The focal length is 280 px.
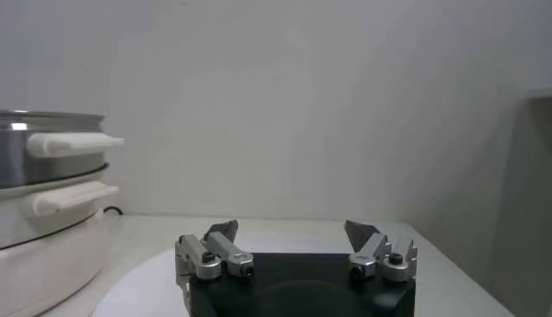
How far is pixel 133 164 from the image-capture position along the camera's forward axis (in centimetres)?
64.0

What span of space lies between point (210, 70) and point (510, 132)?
0.642 metres

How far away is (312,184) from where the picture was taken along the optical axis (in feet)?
2.042

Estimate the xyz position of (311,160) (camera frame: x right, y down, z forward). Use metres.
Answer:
(0.071, 0.002, 0.615)

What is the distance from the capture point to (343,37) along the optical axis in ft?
1.885

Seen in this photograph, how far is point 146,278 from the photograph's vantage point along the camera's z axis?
0.339m

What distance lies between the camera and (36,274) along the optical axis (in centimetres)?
29.3

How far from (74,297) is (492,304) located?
1.661 ft

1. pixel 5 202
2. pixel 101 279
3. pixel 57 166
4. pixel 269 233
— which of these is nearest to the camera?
pixel 5 202

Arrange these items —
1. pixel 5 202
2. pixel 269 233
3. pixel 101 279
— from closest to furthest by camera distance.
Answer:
pixel 5 202 < pixel 101 279 < pixel 269 233

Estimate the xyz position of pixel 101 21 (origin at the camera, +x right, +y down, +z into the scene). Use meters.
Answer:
(-0.383, -0.297, 0.603)

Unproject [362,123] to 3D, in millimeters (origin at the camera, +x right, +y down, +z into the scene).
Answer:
(177, -76, 597)

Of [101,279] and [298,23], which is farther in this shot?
[298,23]

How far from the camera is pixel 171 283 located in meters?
0.343

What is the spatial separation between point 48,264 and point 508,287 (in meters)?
0.855

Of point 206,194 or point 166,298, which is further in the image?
point 206,194

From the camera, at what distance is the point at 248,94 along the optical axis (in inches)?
23.76

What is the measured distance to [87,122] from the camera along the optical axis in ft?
1.106

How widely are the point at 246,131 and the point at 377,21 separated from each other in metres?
0.349

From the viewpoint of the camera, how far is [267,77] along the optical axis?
0.596 metres

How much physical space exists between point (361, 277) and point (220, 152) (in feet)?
1.700

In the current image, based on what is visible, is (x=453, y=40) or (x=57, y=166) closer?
(x=57, y=166)

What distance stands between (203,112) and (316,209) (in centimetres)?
32.8
